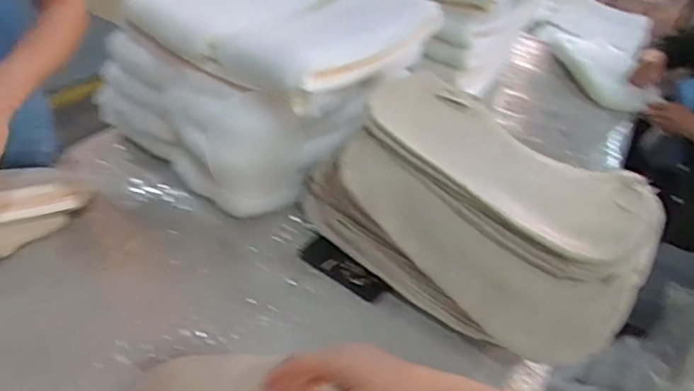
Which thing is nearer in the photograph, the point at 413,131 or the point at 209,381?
the point at 209,381

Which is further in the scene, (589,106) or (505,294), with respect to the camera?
(589,106)

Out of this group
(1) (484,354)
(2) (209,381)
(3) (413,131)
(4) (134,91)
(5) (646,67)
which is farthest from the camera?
(5) (646,67)

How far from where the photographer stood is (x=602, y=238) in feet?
2.38

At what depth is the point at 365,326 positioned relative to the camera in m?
0.86

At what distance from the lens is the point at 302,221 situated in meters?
0.99

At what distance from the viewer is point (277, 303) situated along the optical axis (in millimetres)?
859

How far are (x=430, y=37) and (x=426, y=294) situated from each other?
575mm

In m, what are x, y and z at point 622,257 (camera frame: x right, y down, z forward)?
(0.371, 0.084, 0.715)

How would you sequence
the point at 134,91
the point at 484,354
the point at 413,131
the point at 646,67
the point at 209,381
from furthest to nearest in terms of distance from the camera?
1. the point at 646,67
2. the point at 134,91
3. the point at 413,131
4. the point at 484,354
5. the point at 209,381

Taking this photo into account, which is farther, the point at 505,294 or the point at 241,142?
the point at 241,142

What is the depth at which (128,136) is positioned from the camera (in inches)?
43.20

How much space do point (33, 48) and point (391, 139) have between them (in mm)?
545

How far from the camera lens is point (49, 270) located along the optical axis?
2.918 ft

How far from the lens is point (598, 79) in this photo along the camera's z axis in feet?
5.17

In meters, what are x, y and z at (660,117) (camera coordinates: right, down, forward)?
(0.877, -0.219, 1.481)

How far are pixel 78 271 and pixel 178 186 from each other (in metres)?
0.23

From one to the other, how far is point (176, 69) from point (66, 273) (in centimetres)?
39.7

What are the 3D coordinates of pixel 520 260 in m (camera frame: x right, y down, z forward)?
(0.239, 0.089, 0.730)

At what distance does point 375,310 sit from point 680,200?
123.7 cm

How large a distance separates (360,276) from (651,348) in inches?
37.13

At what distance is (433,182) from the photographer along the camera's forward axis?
773 millimetres

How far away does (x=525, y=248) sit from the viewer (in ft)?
2.38
